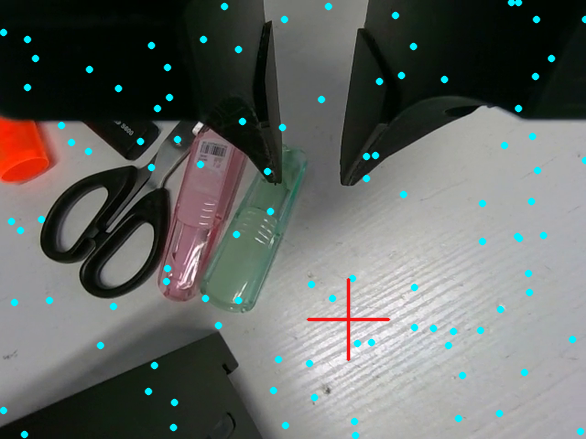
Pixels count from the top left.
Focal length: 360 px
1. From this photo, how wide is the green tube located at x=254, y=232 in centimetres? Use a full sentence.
To grasp the green tube located at x=254, y=232, the gripper must open about 2.6 centimetres.
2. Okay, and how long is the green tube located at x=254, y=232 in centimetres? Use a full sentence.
The true length of the green tube located at x=254, y=232, not its pixel size, is 8.7 centimetres.
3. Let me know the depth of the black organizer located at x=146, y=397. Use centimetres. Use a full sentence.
In camera coordinates, the black organizer located at x=146, y=397 has a depth of 9.9 centimetres.
